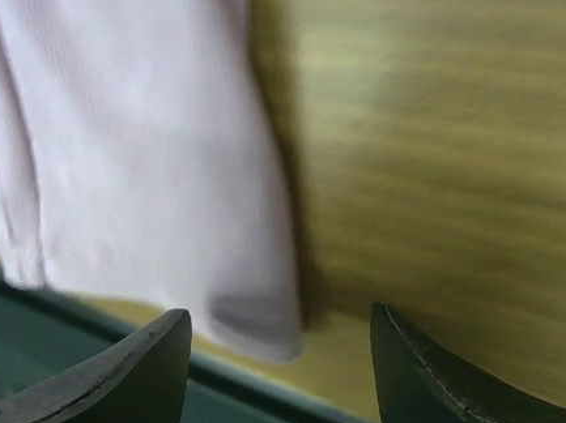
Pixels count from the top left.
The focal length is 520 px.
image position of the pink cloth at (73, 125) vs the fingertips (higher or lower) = higher
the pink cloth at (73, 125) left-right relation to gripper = left
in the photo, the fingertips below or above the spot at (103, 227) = below
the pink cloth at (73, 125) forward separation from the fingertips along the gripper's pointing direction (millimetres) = 51
